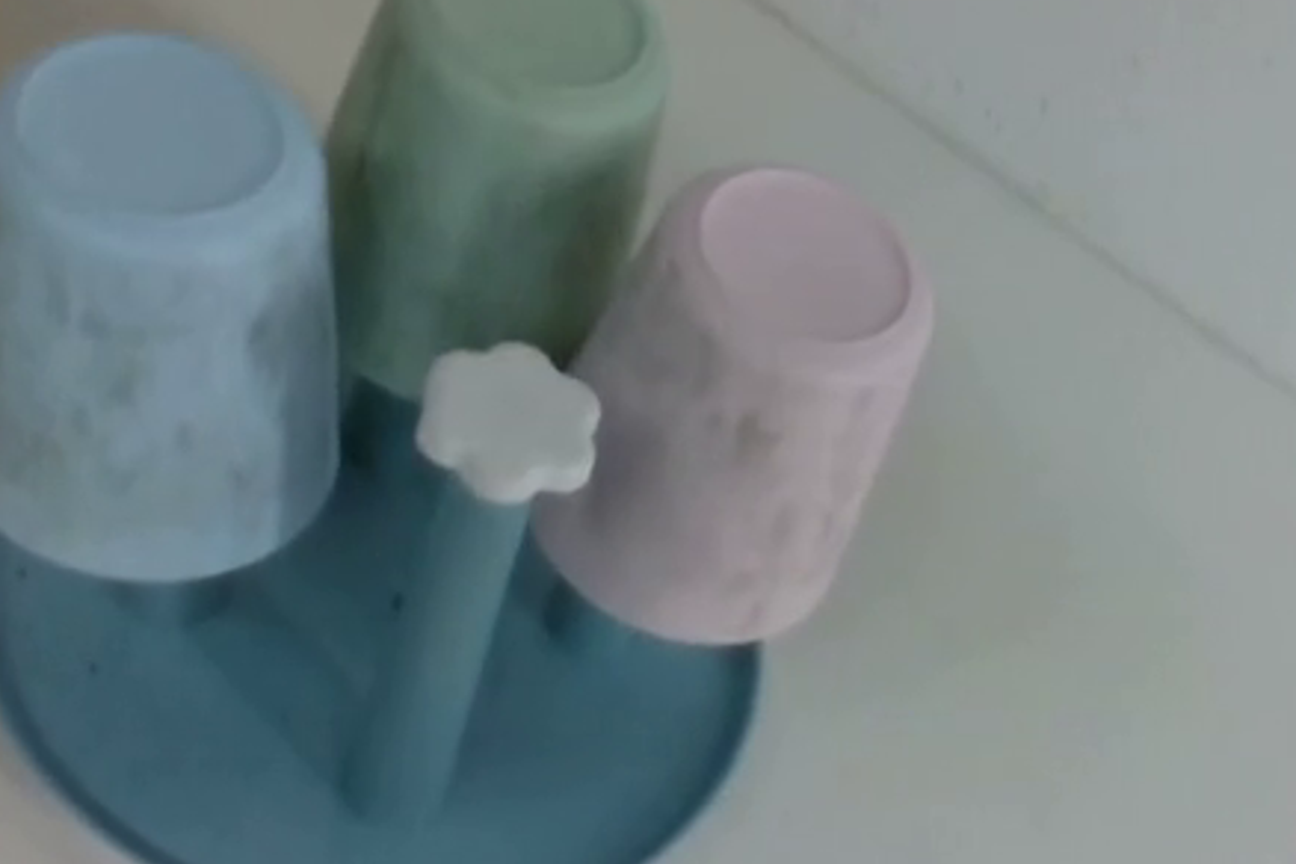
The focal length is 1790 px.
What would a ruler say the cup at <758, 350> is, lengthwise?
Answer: 10.5 centimeters
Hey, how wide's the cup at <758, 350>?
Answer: 6.4 centimeters
